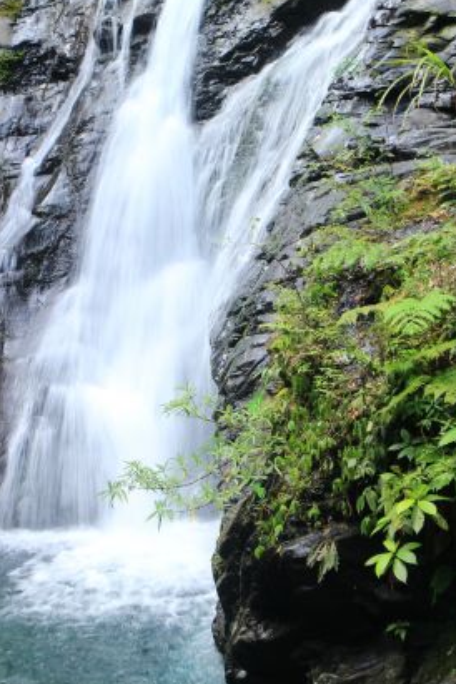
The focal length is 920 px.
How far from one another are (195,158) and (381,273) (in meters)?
4.82

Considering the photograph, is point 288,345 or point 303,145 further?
point 303,145

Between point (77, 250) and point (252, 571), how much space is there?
5568 mm

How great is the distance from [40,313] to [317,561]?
5.55m

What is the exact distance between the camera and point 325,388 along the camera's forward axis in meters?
4.24

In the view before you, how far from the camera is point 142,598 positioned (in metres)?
6.01

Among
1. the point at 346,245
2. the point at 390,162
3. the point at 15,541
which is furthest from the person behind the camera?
the point at 15,541

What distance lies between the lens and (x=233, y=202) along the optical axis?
27.2ft

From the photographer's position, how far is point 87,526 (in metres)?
7.56

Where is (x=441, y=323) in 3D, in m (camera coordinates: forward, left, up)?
(3.96, -0.91, 0.08)

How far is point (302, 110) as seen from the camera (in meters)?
8.32

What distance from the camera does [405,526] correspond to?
364 cm

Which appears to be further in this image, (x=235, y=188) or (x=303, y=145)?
(x=235, y=188)

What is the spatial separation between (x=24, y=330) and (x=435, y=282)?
553 centimetres

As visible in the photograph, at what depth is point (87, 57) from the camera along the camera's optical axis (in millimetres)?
10918

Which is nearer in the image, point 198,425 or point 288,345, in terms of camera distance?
point 288,345

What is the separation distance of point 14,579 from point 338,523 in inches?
127

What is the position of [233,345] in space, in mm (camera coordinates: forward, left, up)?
(5922, -37, -20)

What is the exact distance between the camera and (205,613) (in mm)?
5747

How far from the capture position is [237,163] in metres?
8.54

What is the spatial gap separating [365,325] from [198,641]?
2202 mm

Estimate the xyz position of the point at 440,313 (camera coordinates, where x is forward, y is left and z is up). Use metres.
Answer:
(3.82, -0.87, 0.12)

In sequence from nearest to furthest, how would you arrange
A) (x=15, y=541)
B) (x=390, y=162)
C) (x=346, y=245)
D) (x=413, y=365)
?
1. (x=413, y=365)
2. (x=346, y=245)
3. (x=390, y=162)
4. (x=15, y=541)
